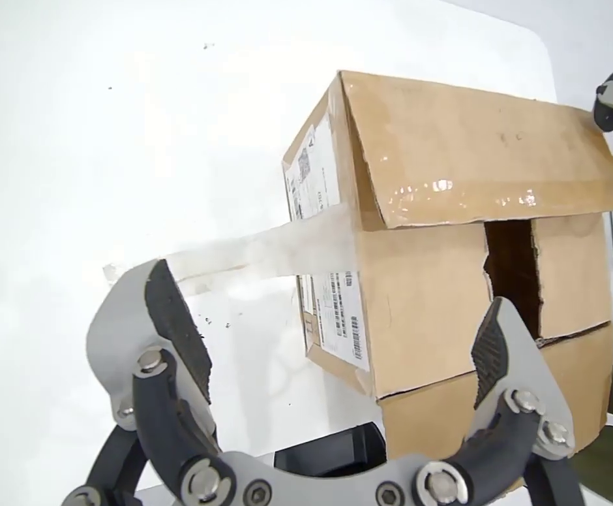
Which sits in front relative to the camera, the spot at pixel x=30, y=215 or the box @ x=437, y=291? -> That's the box @ x=437, y=291.
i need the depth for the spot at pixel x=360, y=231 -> It's 219 millimeters away.
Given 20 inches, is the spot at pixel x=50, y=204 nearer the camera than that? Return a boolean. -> True
